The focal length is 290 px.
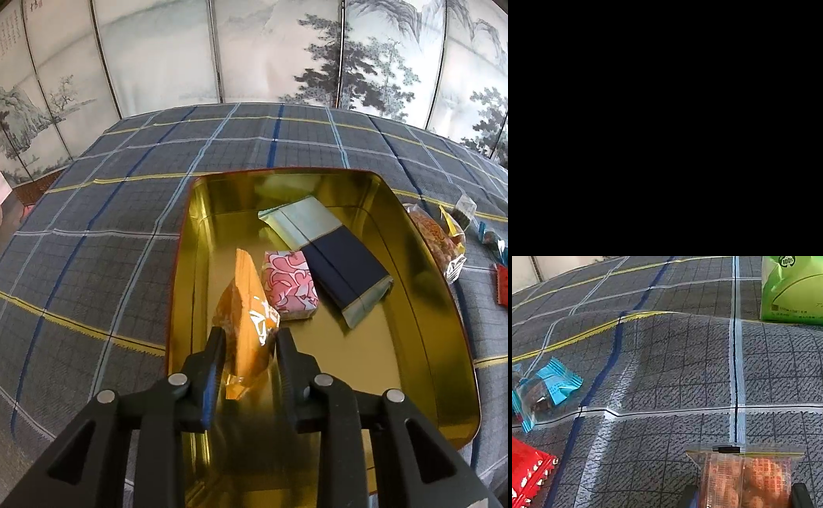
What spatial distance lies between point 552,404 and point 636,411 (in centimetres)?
8.2

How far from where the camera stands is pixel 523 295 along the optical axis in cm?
58.5

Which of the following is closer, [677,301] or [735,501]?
[735,501]

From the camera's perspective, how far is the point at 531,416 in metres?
0.22

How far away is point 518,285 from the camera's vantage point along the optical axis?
3.796 feet

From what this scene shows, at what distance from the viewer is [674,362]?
0.22 meters

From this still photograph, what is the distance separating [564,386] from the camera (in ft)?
0.77

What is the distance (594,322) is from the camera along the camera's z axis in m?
0.32

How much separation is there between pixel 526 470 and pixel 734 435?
0.14 m

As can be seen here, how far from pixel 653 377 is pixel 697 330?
58 millimetres

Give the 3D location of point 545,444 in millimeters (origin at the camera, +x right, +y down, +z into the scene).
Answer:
(-90, 40, 196)

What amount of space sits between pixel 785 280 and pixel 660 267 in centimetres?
25.8

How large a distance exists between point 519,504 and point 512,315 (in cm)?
42.9

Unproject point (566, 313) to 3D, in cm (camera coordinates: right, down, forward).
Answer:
(-14.3, -9.6, 38.6)

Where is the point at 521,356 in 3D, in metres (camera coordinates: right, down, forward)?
(-0.177, -0.034, 0.322)

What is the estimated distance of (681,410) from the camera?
0.18m

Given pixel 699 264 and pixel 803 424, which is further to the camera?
pixel 699 264

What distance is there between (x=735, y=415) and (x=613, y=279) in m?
0.36

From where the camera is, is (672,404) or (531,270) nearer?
(672,404)

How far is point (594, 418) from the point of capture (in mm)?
199

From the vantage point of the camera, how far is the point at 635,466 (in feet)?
0.53

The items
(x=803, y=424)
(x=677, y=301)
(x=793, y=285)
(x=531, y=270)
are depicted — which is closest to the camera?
(x=803, y=424)

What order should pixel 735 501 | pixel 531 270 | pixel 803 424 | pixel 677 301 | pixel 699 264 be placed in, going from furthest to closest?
pixel 531 270 > pixel 699 264 > pixel 677 301 > pixel 803 424 > pixel 735 501
